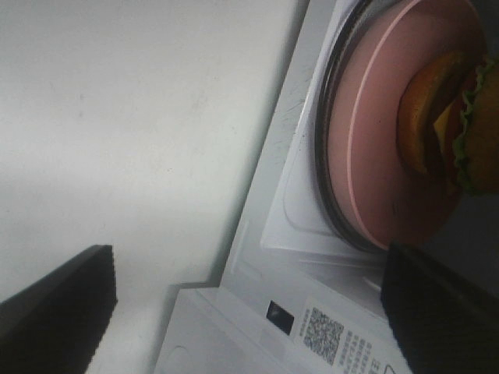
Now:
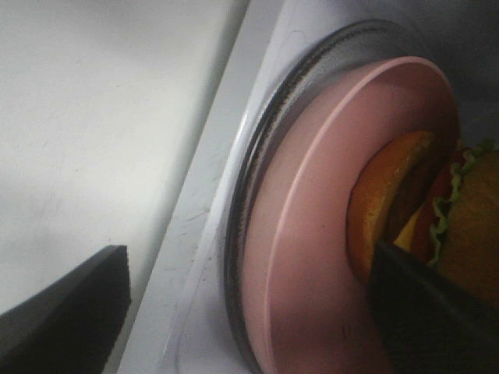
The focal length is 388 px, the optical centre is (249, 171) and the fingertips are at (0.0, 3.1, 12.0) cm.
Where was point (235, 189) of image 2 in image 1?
[321, 87]
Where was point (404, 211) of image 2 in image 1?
[441, 105]
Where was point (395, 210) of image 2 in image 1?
[435, 105]
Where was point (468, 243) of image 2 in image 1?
[489, 119]
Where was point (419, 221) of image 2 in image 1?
[452, 110]
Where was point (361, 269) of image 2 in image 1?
[407, 152]
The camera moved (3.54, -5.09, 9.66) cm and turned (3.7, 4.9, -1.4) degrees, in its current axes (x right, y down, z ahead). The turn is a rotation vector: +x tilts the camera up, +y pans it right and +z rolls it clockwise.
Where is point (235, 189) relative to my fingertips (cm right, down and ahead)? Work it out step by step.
Match in image 1: (321, 87)
Lens distortion: small
Corrected for the turn = (321, 87) rotated by (-3.7, -4.9, 1.4) degrees = (288, 115)
Disparity in y = 115 − 189 = -74 px
Pixels from centre = 115 − 171 = -56 px
Depth = (focal length × move down − pixels from centre × move ahead) ÷ disparity = (388 × (-5.09) − (-56) × 9.66) ÷ (-74) = (-1974.92 − (-540.96)) ÷ (-74) = -1433.96 ÷ (-74) = 19.4 cm
Right of the camera = (x − centre x) × depth ÷ focal length = (235 − 249) × 19.4 ÷ 388 = -0.7 cm
Down from the camera = (y − centre y) × depth ÷ focal length = (189 − 171) × 19.4 ÷ 388 = 0.9 cm
Offset = (right, down, depth) − fingertips = (-0.7, 0.9, 19.4) − (0.0, 3.1, 12.0) = (-0.7, -2.2, 7.4) cm
If I closed now, would that point be between the fingertips? no
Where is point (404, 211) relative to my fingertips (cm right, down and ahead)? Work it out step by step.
Match in image 1: (441, 105)
Lens distortion: small
Corrected for the turn = (441, 105) rotated by (-3.7, -4.9, 1.4) degrees = (401, 137)
Disparity in y = 137 − 211 = -74 px
Pixels from centre = 137 − 171 = -34 px
Depth = (focal length × move down − pixels from centre × move ahead) ÷ disparity = (388 × (-5.09) − (-34) × 9.66) ÷ (-74) = (-1974.92 − (-328.44)) ÷ (-74) = -1646.48 ÷ (-74) = 22.2 cm
Right of the camera = (x − centre x) × depth ÷ focal length = (404 − 249) × 22.2 ÷ 388 = 8.9 cm
Down from the camera = (y − centre y) × depth ÷ focal length = (211 − 171) × 22.2 ÷ 388 = 2.3 cm
Offset = (right, down, depth) − fingertips = (8.9, 2.3, 22.2) − (0.0, 3.1, 12.0) = (8.9, -0.8, 10.2) cm
If I closed now, would that point be between the fingertips? no
